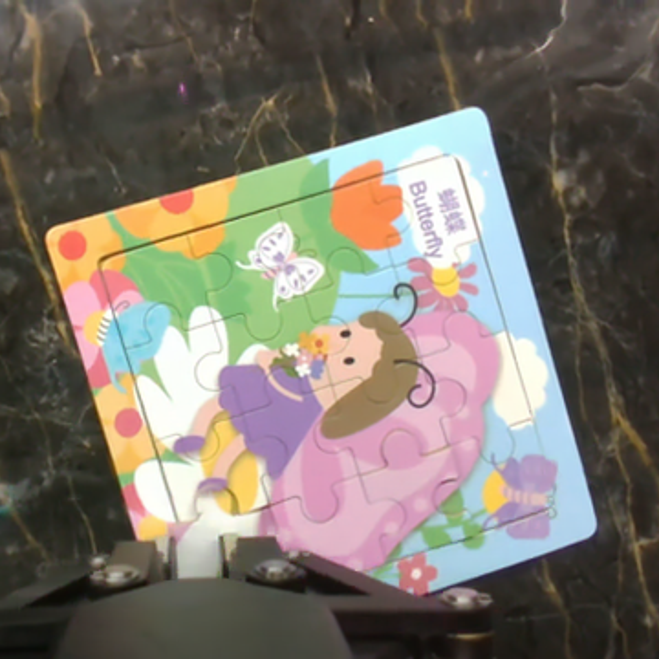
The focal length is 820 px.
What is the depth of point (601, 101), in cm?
27.8
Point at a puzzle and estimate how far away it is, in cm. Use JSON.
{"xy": [301, 299], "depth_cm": 26.6}
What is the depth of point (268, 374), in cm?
26.6
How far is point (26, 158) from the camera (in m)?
0.259
